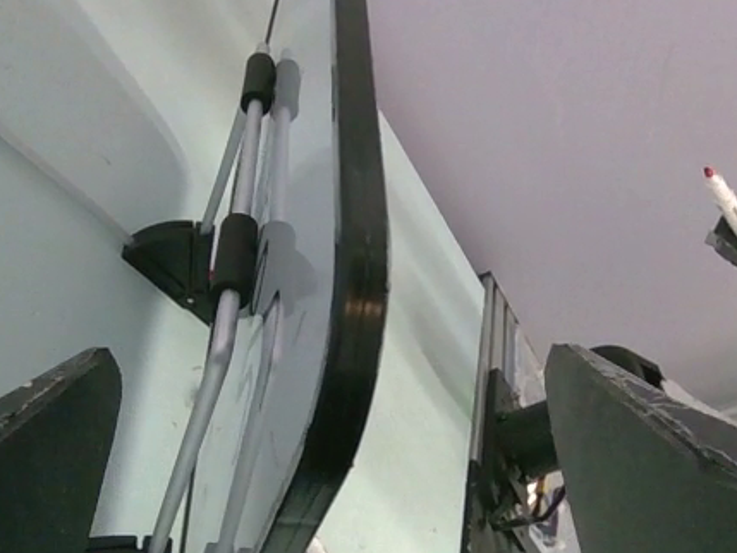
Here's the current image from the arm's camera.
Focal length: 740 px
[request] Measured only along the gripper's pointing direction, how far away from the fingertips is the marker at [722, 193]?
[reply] ~186mm
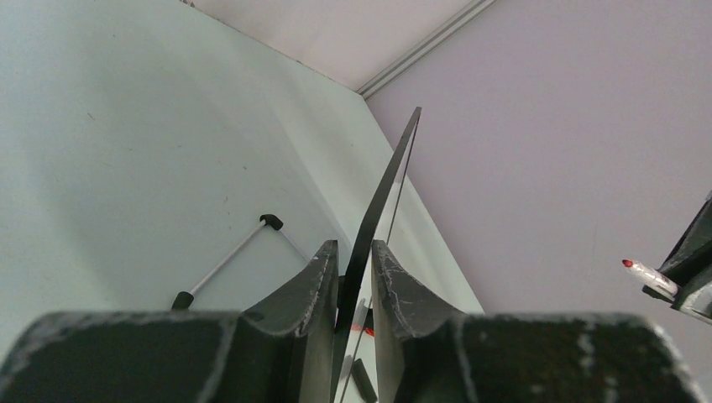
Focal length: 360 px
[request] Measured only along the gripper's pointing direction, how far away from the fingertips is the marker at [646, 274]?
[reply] ~18mm
